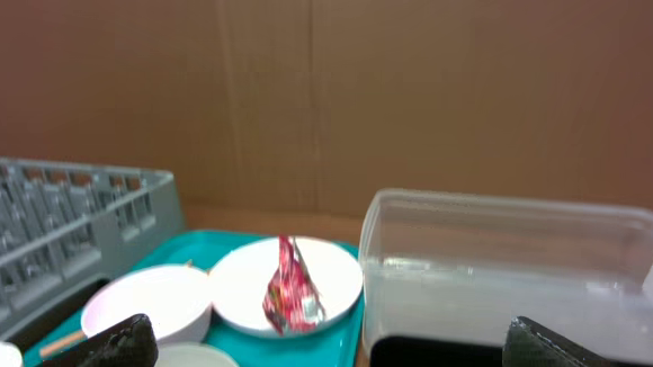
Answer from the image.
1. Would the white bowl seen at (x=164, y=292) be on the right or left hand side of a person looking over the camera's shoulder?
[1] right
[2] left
[2] left
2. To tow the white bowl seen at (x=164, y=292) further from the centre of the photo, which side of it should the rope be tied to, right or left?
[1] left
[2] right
[1] left
